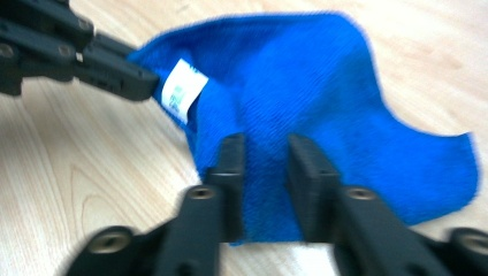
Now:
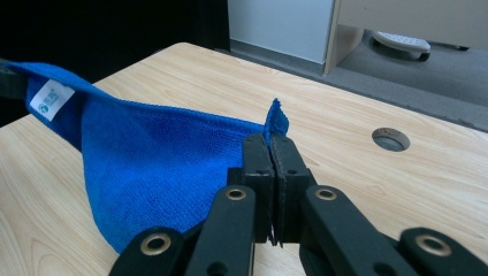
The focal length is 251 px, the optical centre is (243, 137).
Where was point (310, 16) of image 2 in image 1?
out of view
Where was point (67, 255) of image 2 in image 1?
[123, 204]
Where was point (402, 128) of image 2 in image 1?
out of view
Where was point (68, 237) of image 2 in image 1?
[124, 173]
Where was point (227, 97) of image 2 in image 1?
out of view
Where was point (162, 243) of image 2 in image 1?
on the gripper
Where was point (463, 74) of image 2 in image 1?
out of view
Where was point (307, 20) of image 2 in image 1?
out of view
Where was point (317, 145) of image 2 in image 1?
out of view
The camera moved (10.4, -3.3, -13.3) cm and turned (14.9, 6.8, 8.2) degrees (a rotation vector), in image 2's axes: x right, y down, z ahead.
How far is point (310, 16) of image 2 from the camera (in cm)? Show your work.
Same point in image 1: out of view, so can't triangulate
Estimated depth ≈ 143.9 cm
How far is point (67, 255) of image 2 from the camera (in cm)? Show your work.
Same point in image 1: (123, 204)
Lens distortion: small
Without the rotation = (123, 204) rotated by (-14.9, -6.8, -8.2) degrees = (84, 312)
Parallax in y = 312 - 255 = 57 px
Pixels from centre = 312 - 137 = 175 px
Depth = (focal length × move down - pixels from centre × move ahead) / parallax = (251 × (-3.3) - 175 × (-13.3)) / 57 = (-828.3 - (-2327.5)) / 57 = 1499.2 / 57 = 26.3 cm
